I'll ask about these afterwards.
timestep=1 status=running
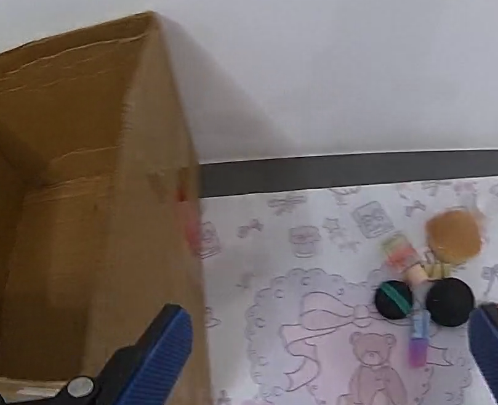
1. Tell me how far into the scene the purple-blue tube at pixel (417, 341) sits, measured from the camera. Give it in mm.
316 mm.
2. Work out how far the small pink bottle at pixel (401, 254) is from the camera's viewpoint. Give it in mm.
353 mm.
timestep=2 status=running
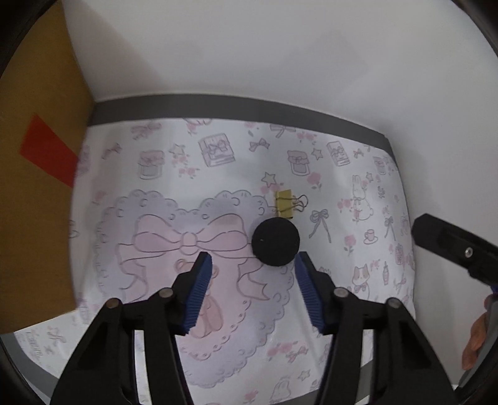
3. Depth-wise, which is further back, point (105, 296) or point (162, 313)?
Point (105, 296).
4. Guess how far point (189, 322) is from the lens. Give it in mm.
71 mm.
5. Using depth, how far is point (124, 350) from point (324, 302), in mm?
88 mm.
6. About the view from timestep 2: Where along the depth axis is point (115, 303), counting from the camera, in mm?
66 mm.
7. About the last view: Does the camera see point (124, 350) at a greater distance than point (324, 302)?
No.
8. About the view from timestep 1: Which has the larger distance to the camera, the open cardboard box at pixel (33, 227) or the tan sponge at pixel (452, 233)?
The open cardboard box.
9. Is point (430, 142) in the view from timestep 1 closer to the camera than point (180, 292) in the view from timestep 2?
No.
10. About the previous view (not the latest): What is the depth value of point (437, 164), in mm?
412 mm.
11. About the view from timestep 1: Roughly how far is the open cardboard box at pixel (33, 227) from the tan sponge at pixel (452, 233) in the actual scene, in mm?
502 mm.
